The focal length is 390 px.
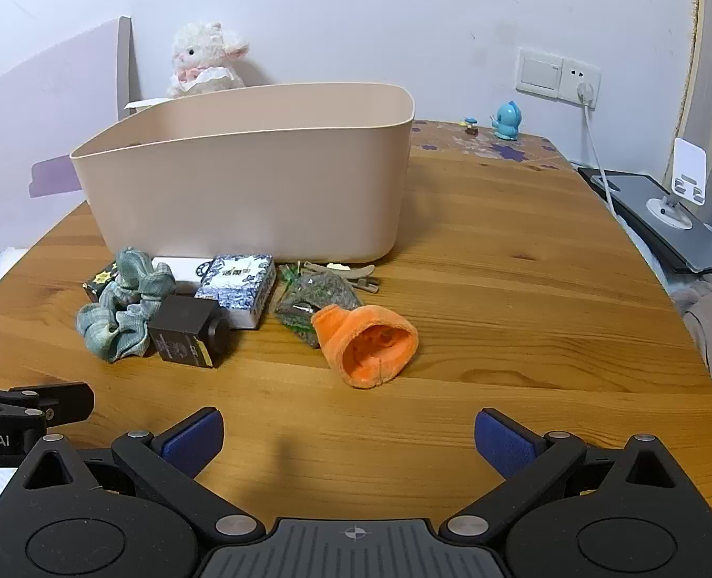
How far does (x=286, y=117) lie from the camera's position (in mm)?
415

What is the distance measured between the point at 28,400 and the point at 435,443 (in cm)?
19.5

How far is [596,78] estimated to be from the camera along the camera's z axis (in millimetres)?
580

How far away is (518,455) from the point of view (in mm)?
98

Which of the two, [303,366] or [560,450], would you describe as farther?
[303,366]

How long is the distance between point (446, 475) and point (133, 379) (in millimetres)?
202

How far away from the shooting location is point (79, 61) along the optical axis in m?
0.60

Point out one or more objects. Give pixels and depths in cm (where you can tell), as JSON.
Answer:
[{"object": "wall socket", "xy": [557, 78], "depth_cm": 60.1}, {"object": "blue figurine", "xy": [507, 120], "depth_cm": 61.2}, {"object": "blue-white patterned box", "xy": [239, 288], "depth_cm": 26.4}, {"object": "dark cube box", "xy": [184, 330], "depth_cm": 21.9}, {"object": "green foil packet", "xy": [315, 296], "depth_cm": 24.2}, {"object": "green plaid scrunchie", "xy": [118, 309]}]

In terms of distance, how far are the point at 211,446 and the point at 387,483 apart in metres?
0.10

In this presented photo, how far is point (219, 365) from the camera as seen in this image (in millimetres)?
237

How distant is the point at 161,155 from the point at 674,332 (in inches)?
17.00

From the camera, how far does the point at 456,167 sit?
50.5cm

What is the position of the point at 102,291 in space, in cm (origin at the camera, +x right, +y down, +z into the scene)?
(-20.5, -0.2, 27.1)

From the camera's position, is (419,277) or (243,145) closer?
(243,145)

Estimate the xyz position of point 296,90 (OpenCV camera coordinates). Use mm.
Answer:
(-65, -223, 397)

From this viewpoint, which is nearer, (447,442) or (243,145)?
(447,442)

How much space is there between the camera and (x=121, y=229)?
0.968ft

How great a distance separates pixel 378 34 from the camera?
0.61 metres
